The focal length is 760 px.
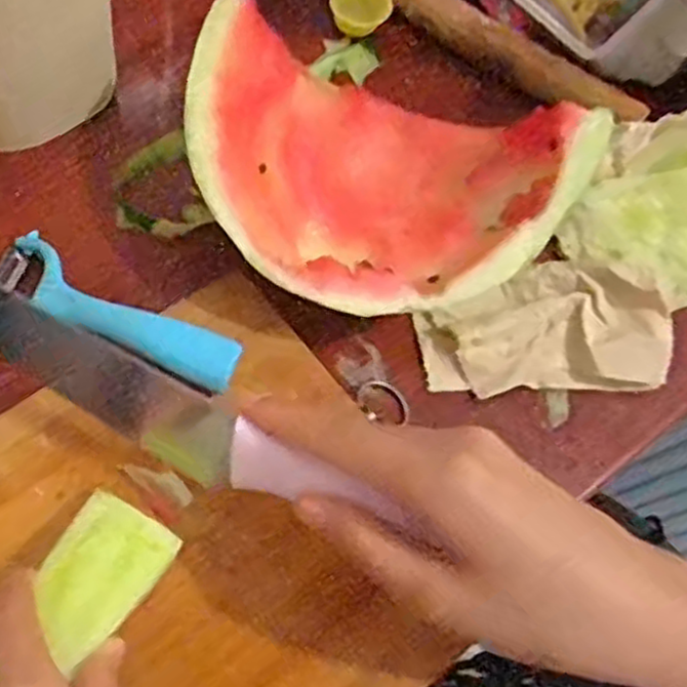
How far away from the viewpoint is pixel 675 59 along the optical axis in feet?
1.541

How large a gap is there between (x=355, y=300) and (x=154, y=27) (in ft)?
1.018

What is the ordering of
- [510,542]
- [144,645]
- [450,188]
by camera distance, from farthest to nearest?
[450,188]
[144,645]
[510,542]

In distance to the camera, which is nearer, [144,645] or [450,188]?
[144,645]

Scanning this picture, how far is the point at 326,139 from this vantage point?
0.424 m

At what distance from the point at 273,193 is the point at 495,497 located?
0.671 feet

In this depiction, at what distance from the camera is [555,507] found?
0.912 feet

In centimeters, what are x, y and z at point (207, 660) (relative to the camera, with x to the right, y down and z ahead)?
(-5.9, 13.5, 32.0)

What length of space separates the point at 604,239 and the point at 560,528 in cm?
22.6

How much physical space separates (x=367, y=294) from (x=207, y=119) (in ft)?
0.366

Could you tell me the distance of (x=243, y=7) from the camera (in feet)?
1.197

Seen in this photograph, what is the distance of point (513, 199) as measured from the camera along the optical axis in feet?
1.301

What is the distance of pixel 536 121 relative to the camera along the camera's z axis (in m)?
0.399

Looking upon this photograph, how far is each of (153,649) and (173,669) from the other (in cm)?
1.2

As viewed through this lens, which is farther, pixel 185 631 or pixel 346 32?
pixel 346 32

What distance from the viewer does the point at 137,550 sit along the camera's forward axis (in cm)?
30.9

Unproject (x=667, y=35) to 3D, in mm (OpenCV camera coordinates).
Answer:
(175, -172, 463)

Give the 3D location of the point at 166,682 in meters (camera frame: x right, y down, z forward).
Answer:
(-0.075, 0.142, 0.313)

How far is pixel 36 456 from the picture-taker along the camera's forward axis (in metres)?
0.334

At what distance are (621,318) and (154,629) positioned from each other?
27.7cm

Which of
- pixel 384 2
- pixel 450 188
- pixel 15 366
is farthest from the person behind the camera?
pixel 384 2

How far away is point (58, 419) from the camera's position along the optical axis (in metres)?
0.341

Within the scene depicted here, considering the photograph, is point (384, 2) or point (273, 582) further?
point (384, 2)
